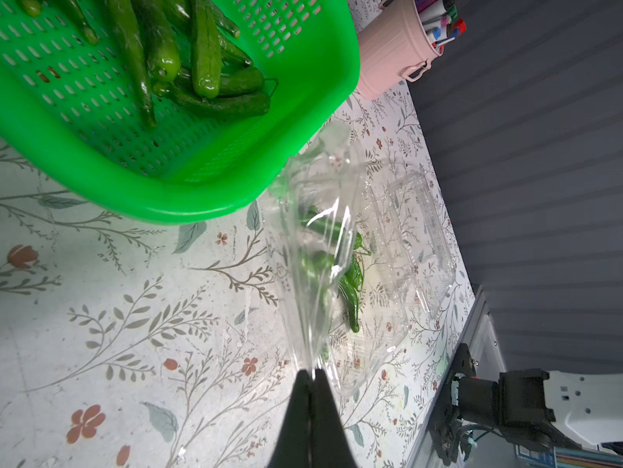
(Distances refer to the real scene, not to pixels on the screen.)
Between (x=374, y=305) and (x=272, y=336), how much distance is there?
0.546 ft

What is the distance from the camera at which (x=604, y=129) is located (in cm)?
46.3

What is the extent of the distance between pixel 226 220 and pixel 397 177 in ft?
1.117

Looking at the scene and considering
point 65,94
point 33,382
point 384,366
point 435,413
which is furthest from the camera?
point 435,413

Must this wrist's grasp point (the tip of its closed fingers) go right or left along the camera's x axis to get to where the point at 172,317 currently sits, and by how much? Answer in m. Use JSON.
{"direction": "left", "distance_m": 0.099}

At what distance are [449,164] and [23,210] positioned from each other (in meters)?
0.707

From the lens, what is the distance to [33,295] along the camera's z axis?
0.141m

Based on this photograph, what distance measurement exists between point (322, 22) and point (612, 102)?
0.544 m

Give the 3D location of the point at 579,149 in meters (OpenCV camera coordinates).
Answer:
(0.497, -0.147, 0.489)

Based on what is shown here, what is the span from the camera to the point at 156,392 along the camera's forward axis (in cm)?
17.2

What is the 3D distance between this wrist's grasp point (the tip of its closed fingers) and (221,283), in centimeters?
14.1

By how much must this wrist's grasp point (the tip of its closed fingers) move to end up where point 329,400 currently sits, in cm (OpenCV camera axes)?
(0.6, -0.4, -1.8)

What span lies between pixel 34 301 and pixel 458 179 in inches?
28.23

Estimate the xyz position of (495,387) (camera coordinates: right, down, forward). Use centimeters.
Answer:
(28.9, 22.5, 41.3)

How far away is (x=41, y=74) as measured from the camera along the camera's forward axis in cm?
15.7

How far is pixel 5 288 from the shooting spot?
0.443 ft

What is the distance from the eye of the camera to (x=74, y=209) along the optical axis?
160 millimetres

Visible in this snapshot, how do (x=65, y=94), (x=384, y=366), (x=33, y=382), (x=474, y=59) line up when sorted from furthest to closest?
(x=474, y=59) → (x=384, y=366) → (x=65, y=94) → (x=33, y=382)

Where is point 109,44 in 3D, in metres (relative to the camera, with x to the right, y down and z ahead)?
(-0.145, -0.127, 0.186)

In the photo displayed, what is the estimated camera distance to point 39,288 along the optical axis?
0.144 metres

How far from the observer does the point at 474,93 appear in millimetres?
562

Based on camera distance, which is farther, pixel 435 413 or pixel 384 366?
pixel 435 413

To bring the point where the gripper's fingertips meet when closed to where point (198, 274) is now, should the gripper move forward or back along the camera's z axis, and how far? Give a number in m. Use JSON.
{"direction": "forward", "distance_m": 0.109}

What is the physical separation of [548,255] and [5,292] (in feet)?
2.602

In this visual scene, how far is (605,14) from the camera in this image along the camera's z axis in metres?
0.426

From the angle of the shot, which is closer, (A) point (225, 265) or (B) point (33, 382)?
(B) point (33, 382)

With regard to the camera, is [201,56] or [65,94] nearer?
[65,94]
